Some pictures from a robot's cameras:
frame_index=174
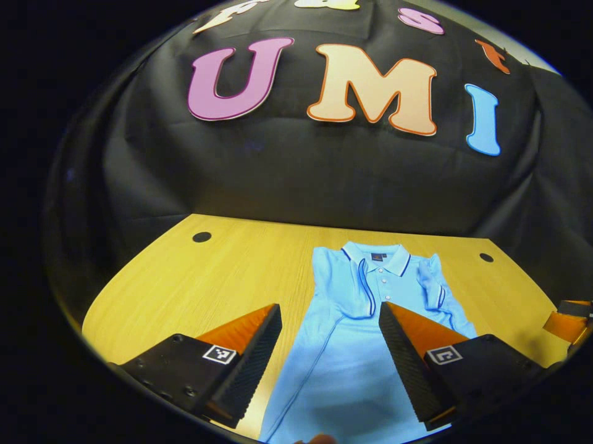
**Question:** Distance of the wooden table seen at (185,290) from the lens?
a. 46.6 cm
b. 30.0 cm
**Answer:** b.

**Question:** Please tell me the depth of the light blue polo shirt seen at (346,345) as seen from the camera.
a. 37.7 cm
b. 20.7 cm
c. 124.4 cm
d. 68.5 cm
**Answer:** b.

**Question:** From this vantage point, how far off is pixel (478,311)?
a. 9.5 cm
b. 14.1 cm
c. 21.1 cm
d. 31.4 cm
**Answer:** c.

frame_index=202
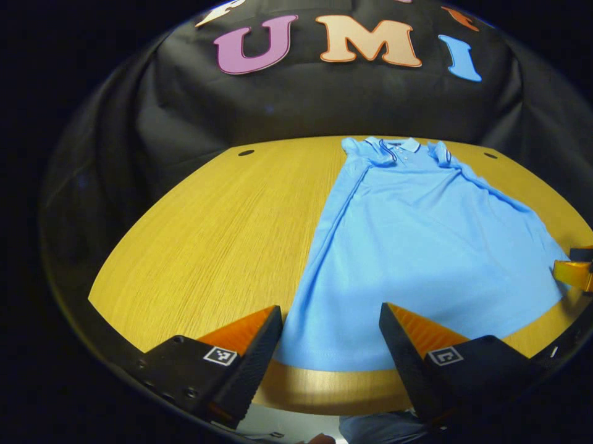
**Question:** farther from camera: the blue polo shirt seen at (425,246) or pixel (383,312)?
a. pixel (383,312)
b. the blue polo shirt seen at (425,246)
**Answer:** b.

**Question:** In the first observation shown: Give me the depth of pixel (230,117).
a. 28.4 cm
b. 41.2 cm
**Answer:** b.

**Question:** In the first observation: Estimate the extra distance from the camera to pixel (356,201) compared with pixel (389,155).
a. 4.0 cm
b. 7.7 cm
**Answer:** b.

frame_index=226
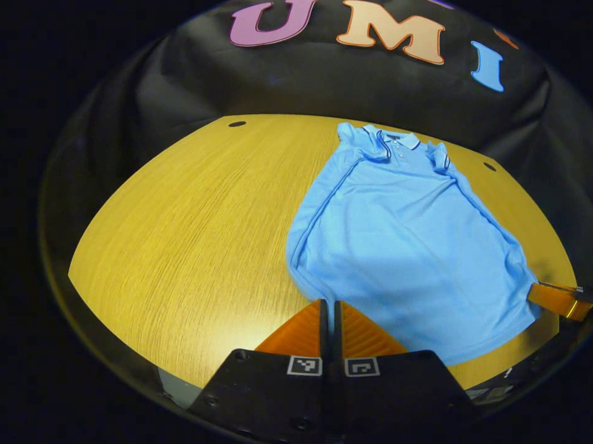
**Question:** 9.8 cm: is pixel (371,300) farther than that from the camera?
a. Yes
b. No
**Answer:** a.

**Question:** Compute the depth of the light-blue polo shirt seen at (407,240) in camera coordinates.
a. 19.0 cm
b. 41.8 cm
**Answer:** a.

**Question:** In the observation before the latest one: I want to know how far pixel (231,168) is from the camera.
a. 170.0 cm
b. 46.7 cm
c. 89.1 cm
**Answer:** b.

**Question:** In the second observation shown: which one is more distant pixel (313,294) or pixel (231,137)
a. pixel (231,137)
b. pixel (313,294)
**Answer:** a.

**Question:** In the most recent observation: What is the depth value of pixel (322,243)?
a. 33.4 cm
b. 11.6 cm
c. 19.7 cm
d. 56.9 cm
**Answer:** c.

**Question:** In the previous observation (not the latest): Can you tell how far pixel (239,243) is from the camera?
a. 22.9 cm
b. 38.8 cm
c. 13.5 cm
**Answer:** a.

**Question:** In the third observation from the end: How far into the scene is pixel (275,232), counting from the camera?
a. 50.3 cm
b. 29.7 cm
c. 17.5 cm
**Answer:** a.

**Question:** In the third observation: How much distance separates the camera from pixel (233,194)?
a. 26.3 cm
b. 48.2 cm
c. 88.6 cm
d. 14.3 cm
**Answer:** a.

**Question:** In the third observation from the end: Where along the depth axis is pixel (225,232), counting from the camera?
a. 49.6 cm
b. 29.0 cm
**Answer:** a.

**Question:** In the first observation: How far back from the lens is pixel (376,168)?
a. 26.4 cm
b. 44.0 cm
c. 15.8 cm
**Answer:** b.

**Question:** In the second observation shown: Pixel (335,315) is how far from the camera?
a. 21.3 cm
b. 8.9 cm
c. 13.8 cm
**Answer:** c.

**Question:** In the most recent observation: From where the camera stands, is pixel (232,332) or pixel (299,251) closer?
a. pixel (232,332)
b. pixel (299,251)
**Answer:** a.

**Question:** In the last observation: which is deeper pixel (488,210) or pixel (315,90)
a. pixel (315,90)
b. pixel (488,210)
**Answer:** a.

